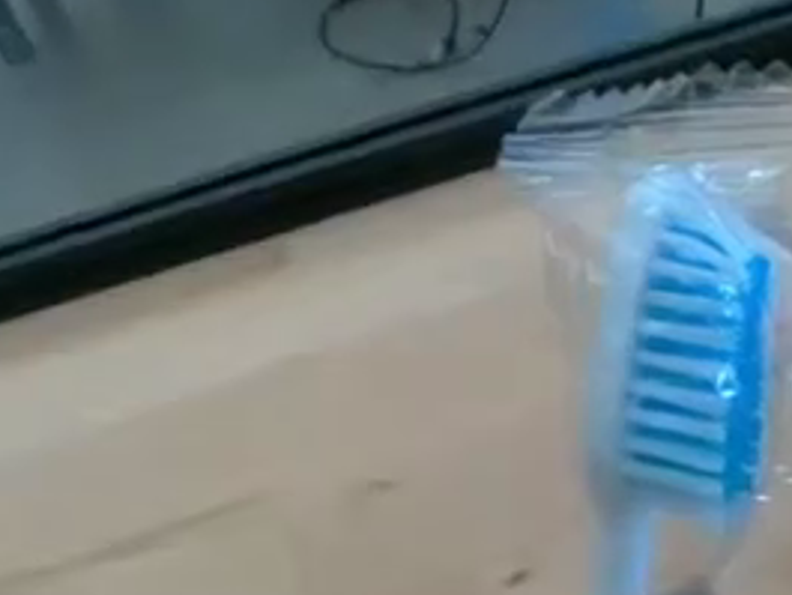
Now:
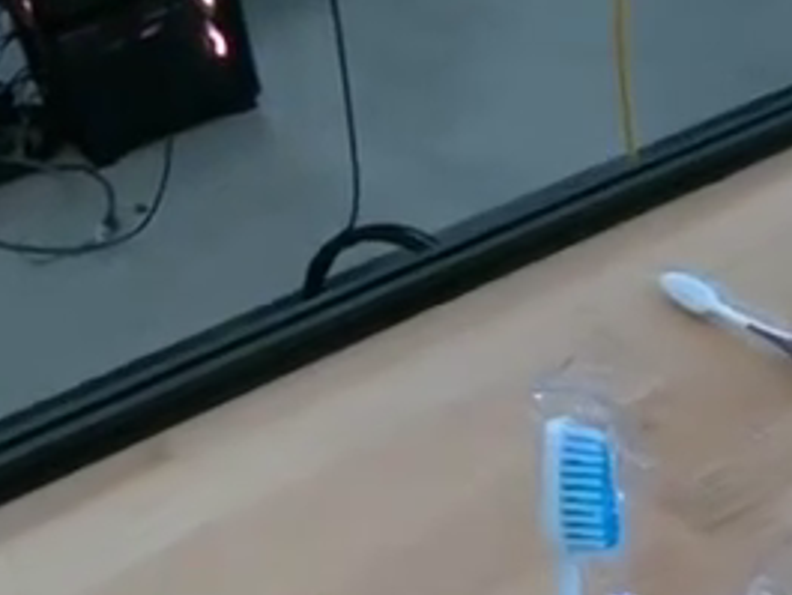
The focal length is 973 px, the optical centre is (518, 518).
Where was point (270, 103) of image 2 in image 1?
out of view
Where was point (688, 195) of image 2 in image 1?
out of view
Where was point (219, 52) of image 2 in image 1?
out of view
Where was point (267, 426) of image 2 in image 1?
[415, 240]
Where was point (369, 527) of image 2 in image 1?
[494, 393]
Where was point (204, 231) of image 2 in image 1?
[539, 59]
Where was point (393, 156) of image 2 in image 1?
out of view
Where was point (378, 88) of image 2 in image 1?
out of view
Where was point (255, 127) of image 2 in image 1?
out of view
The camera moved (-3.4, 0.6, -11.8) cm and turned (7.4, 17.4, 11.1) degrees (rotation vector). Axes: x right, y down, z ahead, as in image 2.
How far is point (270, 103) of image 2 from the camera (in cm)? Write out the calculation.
Match in image 1: out of view, so can't triangulate
Depth by eye ≈ 239.0 cm
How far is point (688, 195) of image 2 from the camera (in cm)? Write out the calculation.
Match in image 1: out of view, so can't triangulate
Depth by eye ≈ 53.0 cm
